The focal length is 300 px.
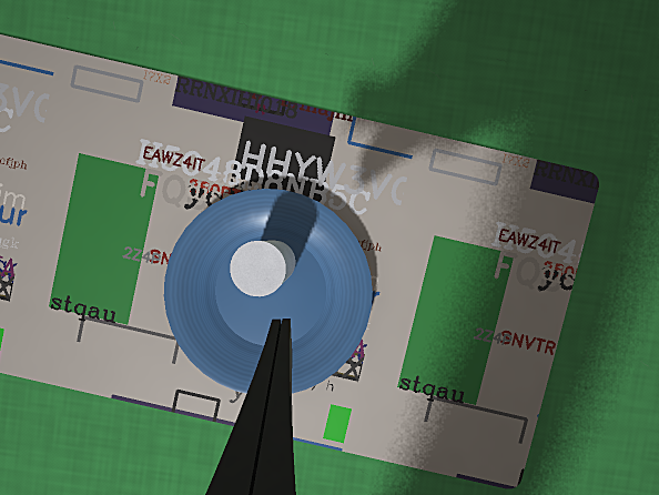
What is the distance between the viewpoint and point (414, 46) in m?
0.221

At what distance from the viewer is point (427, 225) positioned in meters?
0.222

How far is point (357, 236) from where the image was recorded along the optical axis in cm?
22.1

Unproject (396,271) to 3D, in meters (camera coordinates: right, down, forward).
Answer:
(0.049, 0.017, 0.222)

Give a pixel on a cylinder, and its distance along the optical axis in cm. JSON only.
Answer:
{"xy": [262, 266], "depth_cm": 16.6}

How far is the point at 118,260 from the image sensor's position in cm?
22.0

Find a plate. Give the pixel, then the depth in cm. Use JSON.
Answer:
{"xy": [306, 297], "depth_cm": 21.8}

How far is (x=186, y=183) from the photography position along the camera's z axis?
0.219 metres

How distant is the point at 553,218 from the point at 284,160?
0.198 meters

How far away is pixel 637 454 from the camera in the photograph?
0.230 metres

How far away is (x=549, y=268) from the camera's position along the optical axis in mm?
224

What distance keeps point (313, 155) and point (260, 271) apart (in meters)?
0.099

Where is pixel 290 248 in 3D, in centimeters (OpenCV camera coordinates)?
(-2.8, 0.0, 21.6)

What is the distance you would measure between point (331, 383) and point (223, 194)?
159 mm

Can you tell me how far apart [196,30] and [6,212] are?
0.192m

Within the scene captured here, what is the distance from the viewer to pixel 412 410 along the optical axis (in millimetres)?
225
